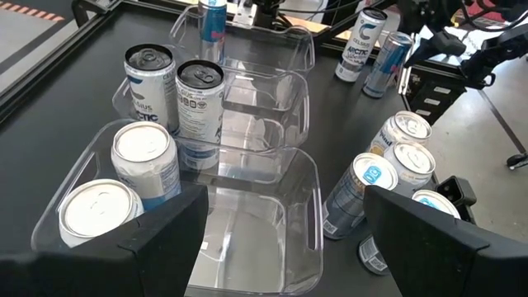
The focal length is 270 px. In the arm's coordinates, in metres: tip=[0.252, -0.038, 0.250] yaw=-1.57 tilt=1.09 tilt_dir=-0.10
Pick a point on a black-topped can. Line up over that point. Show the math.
Black-topped can: pixel (200, 82)
Going straight down, the gripper lands: below the image
Error right in the image ≈ -0.068 m
Error up in the image ≈ 0.197 m
Image right, in the arm's axes = (cos(yaw), sin(yaw)) = (cos(-1.57), sin(-1.57)) = (0.001, -1.000)
Image up, in the arm's axes = (-sin(yaw), cos(yaw)) = (1.000, 0.001)
Move = error right × image right + error up × image up = -0.068 × (0.001, -1.000) + 0.197 × (1.000, 0.001) = (0.197, 0.068) m
Goal = tip + move = (0.252, -0.038) + (0.197, 0.068) = (0.449, 0.030) m
Distance to move = √(0.197² + 0.068²) = 0.208 m
Lined up before moving (within 0.02 m)? 0.208 ≥ 0.02, so no
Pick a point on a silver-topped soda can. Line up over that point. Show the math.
Silver-topped soda can: pixel (101, 205)
Going straight down, the gripper lands: below the image
Error right in the image ≈ -0.127 m
Error up in the image ≈ 0.056 m
Image right, in the arm's axes = (cos(yaw), sin(yaw)) = (cos(-1.57), sin(-1.57)) = (0.001, -1.000)
Image up, in the arm's axes = (-sin(yaw), cos(yaw)) = (1.000, 0.001)
Move = error right × image right + error up × image up = -0.127 × (0.001, -1.000) + 0.056 × (1.000, 0.001) = (0.056, 0.127) m
Goal = tip + move = (0.252, -0.038) + (0.056, 0.127) = (0.308, 0.089) m
Distance to move = √(0.056² + 0.127²) = 0.139 m
Lined up before moving (within 0.02 m)? 0.139 ≥ 0.02, so no
